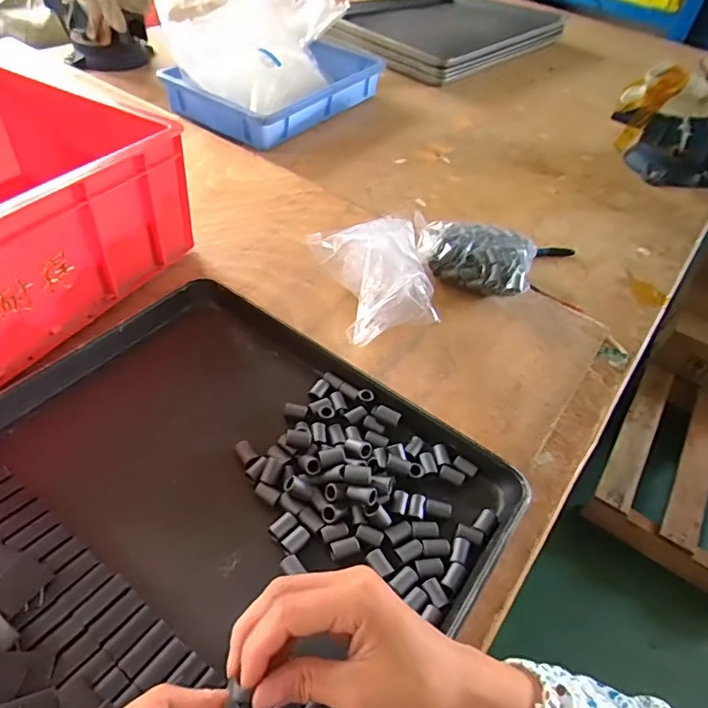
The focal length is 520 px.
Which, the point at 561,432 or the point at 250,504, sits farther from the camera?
the point at 561,432

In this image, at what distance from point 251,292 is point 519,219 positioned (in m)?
0.42

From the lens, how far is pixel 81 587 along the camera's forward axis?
34.7cm

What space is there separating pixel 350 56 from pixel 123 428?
0.88 metres

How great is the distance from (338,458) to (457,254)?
0.996 ft

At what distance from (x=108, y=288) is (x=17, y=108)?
0.26 meters

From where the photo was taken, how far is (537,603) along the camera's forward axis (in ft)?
3.81

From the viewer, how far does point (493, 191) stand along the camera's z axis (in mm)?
780

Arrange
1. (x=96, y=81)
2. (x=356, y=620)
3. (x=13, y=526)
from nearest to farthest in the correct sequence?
1. (x=356, y=620)
2. (x=13, y=526)
3. (x=96, y=81)

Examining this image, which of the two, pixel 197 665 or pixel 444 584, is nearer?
pixel 197 665

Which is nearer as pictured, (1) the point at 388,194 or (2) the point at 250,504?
(2) the point at 250,504

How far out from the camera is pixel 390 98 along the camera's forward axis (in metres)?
1.02

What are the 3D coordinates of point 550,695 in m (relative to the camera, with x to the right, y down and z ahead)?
(0.110, 0.192, 0.295)

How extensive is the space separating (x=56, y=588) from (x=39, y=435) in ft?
0.45

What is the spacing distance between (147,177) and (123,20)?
59.1cm

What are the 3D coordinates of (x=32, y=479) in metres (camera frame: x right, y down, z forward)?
(-0.244, 0.095, 0.397)

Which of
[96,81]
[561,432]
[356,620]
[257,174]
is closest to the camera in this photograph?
[356,620]

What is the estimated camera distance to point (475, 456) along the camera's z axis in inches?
17.63

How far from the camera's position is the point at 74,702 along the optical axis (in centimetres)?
30.2

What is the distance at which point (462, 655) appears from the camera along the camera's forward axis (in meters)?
0.29

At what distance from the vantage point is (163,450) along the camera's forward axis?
0.44 m

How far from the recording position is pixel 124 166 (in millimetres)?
484

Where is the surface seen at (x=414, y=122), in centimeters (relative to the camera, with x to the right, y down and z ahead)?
(11.2, -43.0, 97.3)
